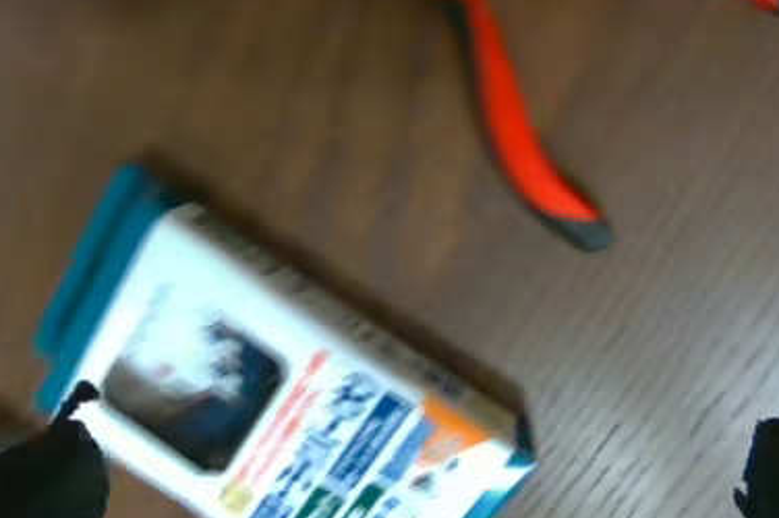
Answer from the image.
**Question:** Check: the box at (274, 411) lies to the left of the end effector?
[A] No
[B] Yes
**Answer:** B

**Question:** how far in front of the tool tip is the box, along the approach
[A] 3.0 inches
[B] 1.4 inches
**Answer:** A

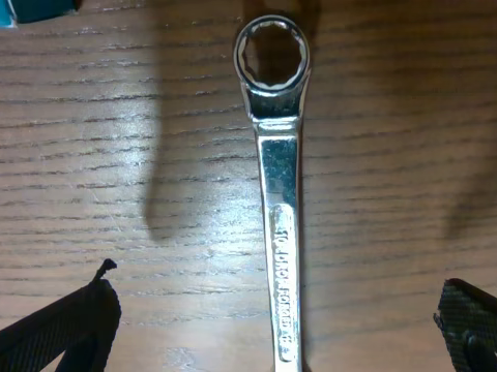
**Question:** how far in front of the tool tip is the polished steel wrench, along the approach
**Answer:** 0.2 inches.

